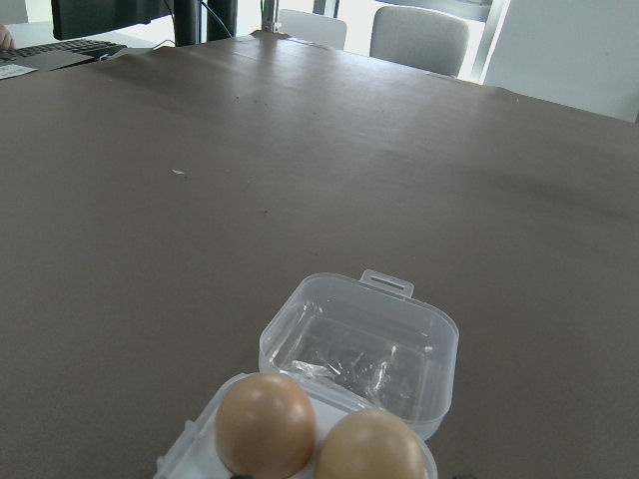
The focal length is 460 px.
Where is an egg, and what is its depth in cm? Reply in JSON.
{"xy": [265, 418], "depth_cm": 17.6}
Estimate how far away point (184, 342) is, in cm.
27.9
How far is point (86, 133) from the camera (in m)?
0.506
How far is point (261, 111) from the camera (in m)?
0.654
